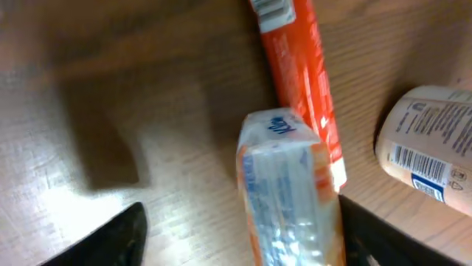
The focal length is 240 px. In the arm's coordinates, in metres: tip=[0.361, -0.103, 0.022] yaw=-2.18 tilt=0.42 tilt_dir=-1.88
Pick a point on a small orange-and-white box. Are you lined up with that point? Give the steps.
Small orange-and-white box: at (289, 193)
Spot straight below the gripper: (233, 219)
Offset right in the picture ≈ 0.008 m
Offset up in the picture ≈ 0.023 m
Picture right, in the arm's axes = (cos(yaw), sin(yaw)) = (cos(-2.18), sin(-2.18)) = (-0.572, -0.820)
Picture up, in the arm's axes = (-sin(yaw), cos(yaw)) = (0.820, -0.572)
Move = offset right × picture right + offset up × picture up = 0.008 × (-0.572, -0.820) + 0.023 × (0.820, -0.572) = (0.014, -0.020) m
Target = tip + move = (0.361, -0.103) + (0.014, -0.020) = (0.375, -0.123) m
Length of the move = √(0.014² + (-0.020)²) = 0.024 m
Lined up (within 0.02 m)? 0.024 ≥ 0.02, so no
